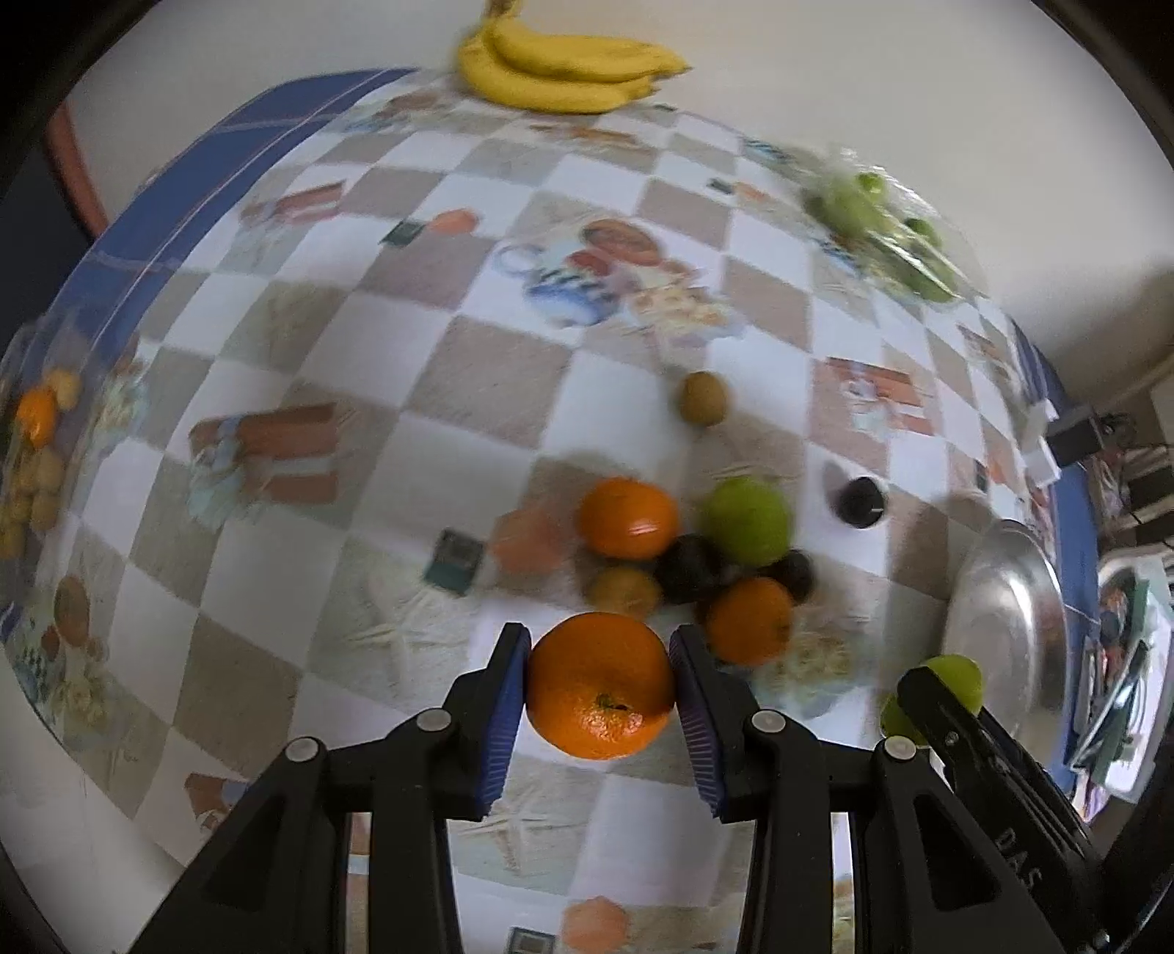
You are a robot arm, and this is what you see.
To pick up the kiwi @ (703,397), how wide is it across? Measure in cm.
2.7 centimetres
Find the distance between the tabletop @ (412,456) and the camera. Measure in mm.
188 millimetres
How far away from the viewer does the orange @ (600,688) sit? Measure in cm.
10.0 centimetres
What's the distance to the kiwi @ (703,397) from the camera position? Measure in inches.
7.9 inches
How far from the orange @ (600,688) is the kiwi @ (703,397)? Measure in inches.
5.8 inches
